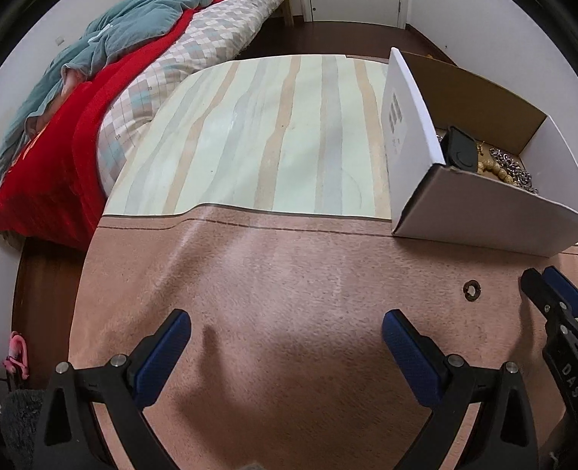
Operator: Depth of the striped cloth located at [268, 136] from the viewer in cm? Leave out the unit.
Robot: 17.8
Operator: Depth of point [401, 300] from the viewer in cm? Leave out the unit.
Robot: 11.9
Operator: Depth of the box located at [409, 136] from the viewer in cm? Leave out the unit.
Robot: 9.9
